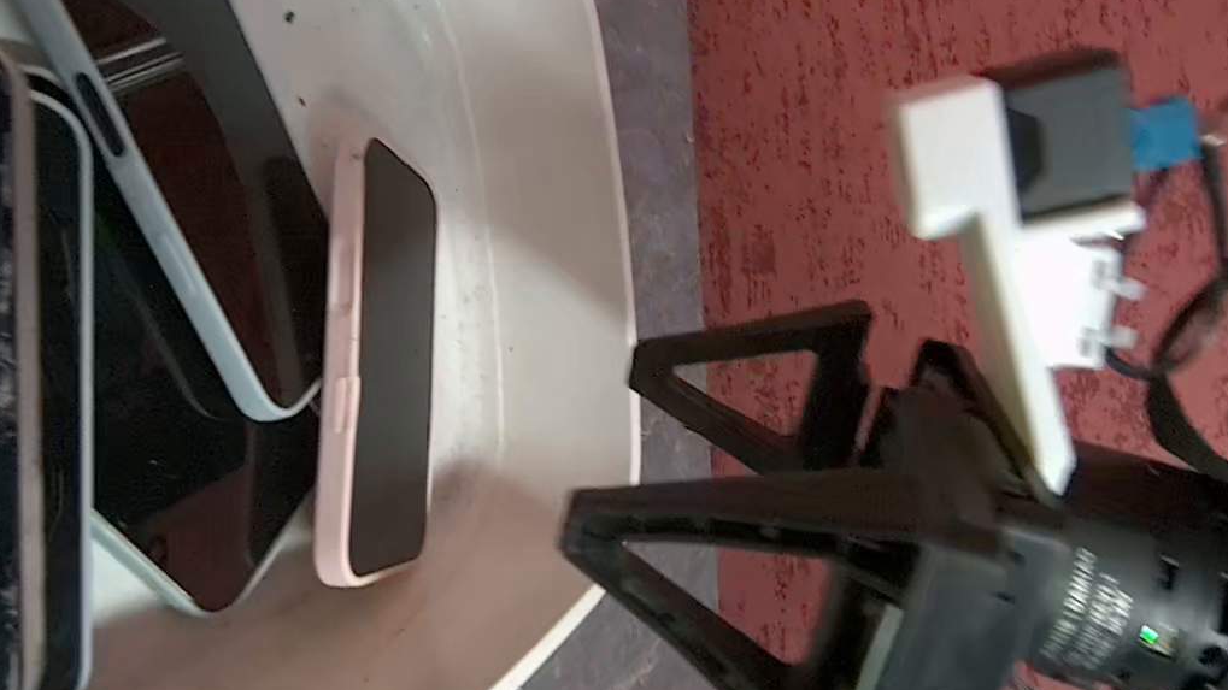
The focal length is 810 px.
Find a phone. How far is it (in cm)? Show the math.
Location: (383, 201)
Endpoints: (368, 582), (390, 148)
Span in pixels = √((390 − 368)² + (582 − 148)²) = 435 px
Physical span ≈ 15.2 cm
Distance = focal length × physical span ÷ span in pixels = 810 × 15.2 ÷ 435 = 28.3 cm
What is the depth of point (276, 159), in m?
0.277
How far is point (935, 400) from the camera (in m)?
0.216
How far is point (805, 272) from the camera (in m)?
0.686
